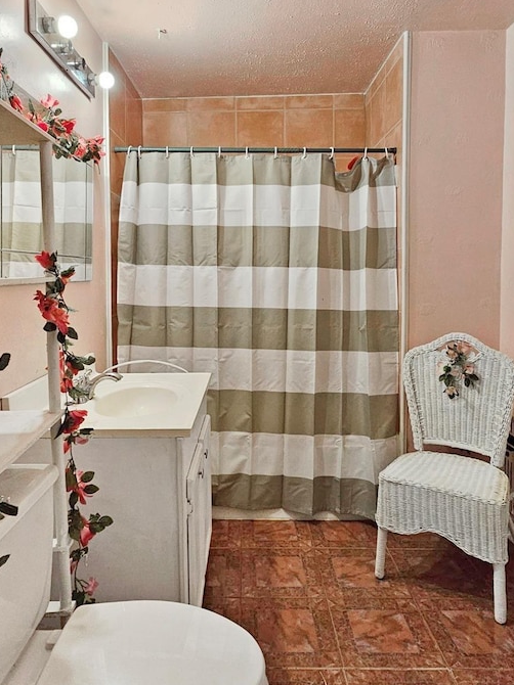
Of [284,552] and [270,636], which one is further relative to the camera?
[284,552]

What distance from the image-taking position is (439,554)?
280 cm

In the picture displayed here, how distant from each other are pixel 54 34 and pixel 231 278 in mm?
1349

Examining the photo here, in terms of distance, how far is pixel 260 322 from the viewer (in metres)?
3.17

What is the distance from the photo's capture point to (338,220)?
3171mm

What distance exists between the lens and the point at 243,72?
341 cm

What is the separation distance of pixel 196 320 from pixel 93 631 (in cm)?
198

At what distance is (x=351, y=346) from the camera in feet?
10.4

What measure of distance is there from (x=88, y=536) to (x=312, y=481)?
5.82 feet

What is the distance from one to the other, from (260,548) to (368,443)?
75 centimetres

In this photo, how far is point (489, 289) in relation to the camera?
10.0ft

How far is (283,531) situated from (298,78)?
237cm

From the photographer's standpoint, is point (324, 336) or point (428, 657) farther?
point (324, 336)

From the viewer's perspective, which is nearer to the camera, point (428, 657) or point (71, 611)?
point (71, 611)

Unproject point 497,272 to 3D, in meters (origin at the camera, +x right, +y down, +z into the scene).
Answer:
(1.12, -0.33, 3.05)

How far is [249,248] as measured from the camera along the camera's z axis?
314cm

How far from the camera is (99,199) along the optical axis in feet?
9.56

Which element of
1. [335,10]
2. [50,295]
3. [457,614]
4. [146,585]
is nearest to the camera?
[50,295]

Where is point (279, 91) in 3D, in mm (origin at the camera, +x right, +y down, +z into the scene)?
(123, -1418, 3717)

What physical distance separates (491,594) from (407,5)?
7.73 ft

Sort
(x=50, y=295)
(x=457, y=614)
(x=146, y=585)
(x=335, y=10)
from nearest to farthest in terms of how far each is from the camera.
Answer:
(x=50, y=295), (x=146, y=585), (x=457, y=614), (x=335, y=10)

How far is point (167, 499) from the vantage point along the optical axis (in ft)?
6.19

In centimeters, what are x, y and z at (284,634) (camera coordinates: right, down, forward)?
(9, 101, 217)
